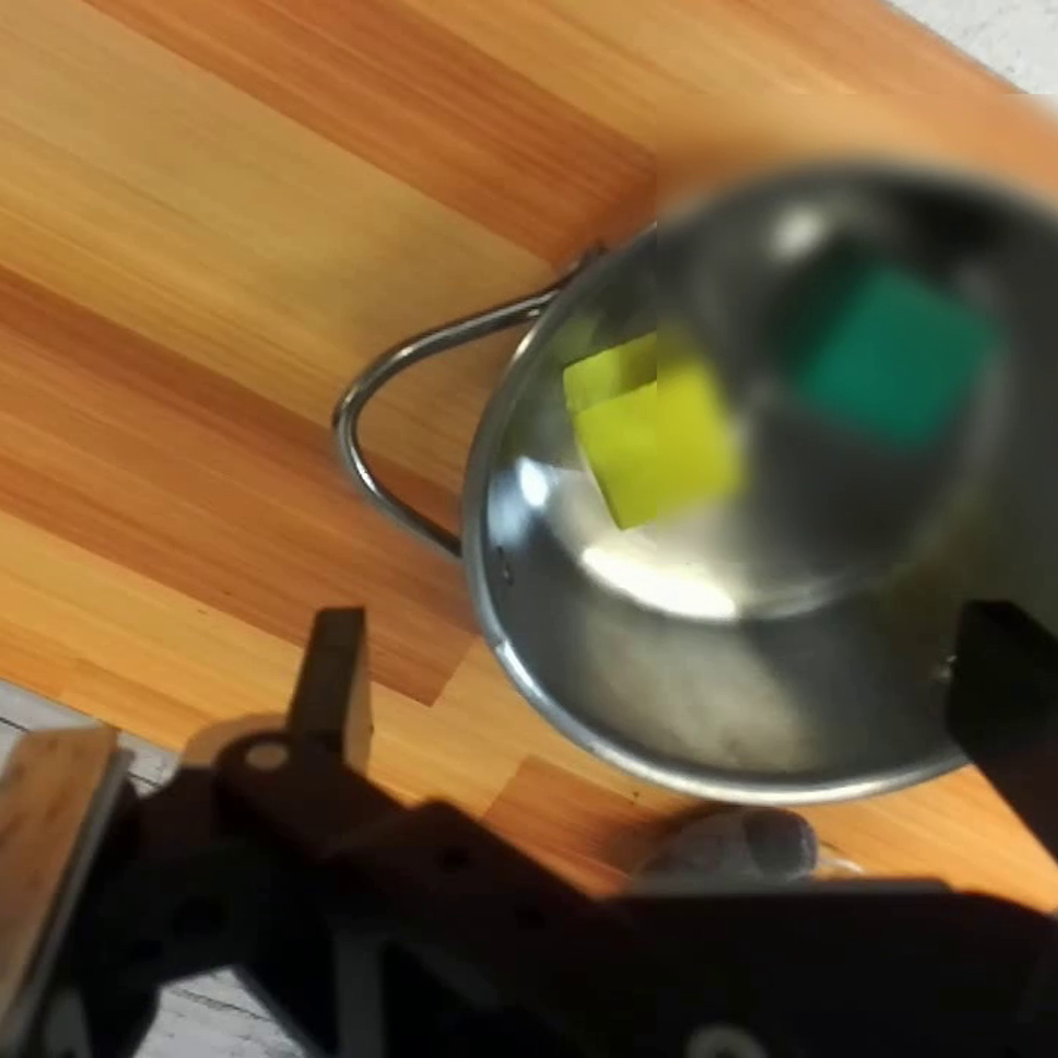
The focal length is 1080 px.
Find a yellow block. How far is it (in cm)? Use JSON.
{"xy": [669, 441], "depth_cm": 22.3}
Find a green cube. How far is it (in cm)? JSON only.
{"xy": [902, 353], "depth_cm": 22.6}
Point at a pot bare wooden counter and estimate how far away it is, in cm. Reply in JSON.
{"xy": [65, 322], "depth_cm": 25.1}
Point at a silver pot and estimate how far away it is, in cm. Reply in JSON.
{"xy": [757, 704], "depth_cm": 22.8}
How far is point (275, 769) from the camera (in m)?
0.111
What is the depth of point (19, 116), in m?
0.230
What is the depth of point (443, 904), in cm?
8.4
